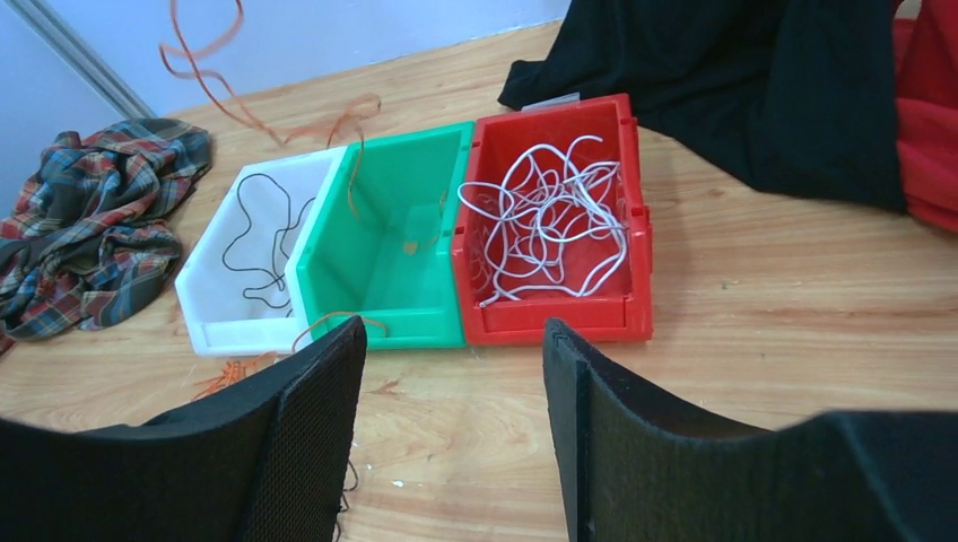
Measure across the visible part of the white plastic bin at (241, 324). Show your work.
Physical size ≈ 18.2 cm
Edge pixels: (230, 354), (272, 160)
Apparent size = √((272 − 230)² + (354 − 160)²) = 198 px
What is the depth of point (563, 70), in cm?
44.2
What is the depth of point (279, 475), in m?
0.081
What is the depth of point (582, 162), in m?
0.391
